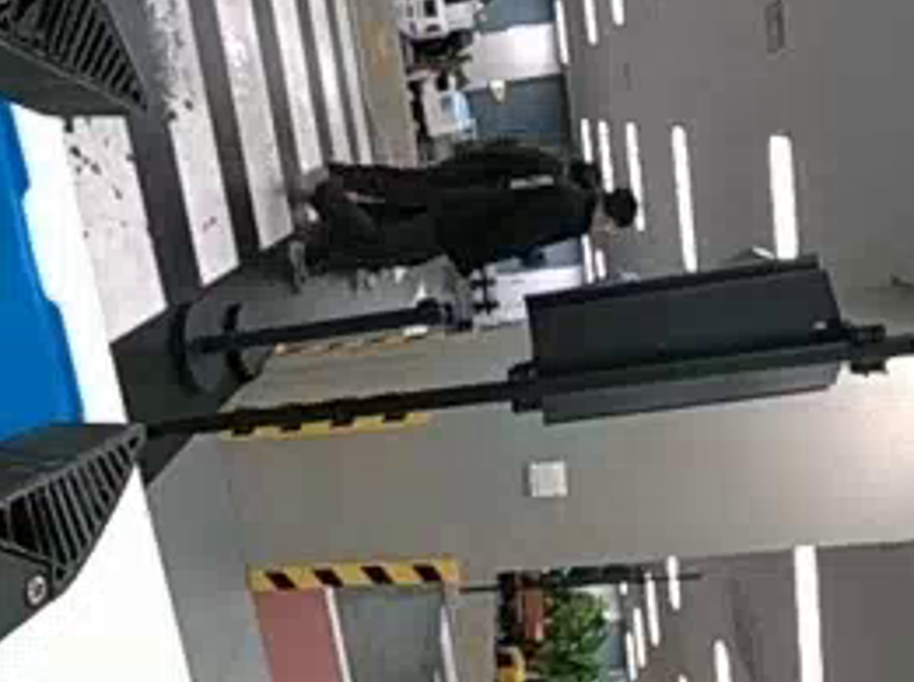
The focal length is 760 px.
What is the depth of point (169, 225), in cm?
264.2
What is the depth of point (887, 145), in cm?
311.3
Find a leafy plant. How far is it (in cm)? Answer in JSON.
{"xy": [576, 631], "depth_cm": 1072.0}
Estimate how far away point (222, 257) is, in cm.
308.7
